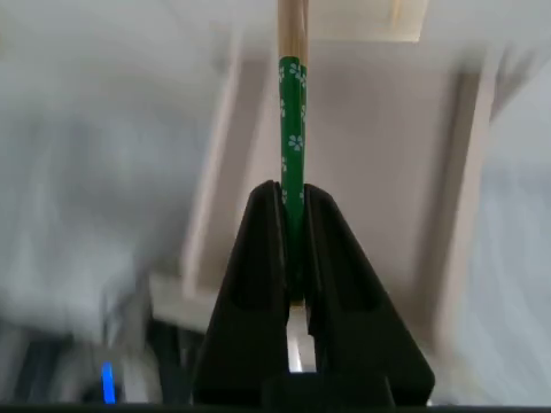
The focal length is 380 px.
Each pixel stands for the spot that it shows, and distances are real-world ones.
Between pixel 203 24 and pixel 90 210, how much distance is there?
2.804 feet

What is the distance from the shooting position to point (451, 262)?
470mm

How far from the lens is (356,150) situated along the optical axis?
24.56 inches

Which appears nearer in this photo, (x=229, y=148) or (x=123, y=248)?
(x=229, y=148)

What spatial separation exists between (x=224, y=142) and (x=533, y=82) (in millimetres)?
422

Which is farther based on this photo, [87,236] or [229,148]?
[87,236]

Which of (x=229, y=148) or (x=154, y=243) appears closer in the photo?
(x=229, y=148)

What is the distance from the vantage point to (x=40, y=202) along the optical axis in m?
1.20

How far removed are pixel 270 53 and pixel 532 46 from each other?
0.32 meters

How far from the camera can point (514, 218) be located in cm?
88.4

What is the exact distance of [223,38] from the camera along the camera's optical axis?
20.42 inches

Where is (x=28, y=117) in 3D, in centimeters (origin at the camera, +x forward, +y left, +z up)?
(112.3, 76.3, 27.5)

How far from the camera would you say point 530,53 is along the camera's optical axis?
1.431ft

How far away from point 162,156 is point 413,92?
0.74 m

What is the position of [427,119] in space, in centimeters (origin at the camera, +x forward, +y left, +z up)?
(61.8, -24.7, 14.2)

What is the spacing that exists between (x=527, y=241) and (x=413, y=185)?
45.2 centimetres

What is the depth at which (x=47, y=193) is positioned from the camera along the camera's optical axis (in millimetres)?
1190

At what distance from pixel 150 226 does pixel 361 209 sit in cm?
69.4

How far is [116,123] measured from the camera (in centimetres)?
114.4

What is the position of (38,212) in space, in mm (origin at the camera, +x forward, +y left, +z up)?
(1197, 776, -20)

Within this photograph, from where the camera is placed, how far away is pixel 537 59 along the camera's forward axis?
0.45m
